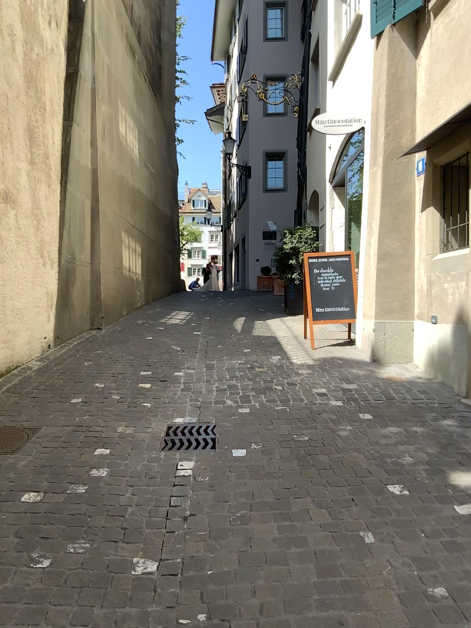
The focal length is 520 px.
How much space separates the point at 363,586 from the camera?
2066 millimetres

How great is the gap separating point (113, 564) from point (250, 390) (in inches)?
101

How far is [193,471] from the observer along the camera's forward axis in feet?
10.2

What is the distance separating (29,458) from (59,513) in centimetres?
73

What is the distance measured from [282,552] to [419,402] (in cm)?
237

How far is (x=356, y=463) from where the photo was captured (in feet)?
10.3

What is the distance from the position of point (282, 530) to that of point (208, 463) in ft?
2.74

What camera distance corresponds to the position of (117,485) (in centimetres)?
288

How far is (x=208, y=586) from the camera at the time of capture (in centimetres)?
209

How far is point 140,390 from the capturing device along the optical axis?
4.67 m

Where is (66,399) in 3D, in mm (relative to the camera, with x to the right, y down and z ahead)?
(-1418, 731, 4359)

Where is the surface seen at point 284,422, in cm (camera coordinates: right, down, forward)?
(36, 82, 389)

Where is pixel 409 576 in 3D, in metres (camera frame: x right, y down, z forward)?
(0.70, 1.07, 2.11)

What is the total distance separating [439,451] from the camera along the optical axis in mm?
3281

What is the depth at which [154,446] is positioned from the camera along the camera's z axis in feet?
11.3

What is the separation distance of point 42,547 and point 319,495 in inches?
54.3

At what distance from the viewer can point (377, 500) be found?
270cm
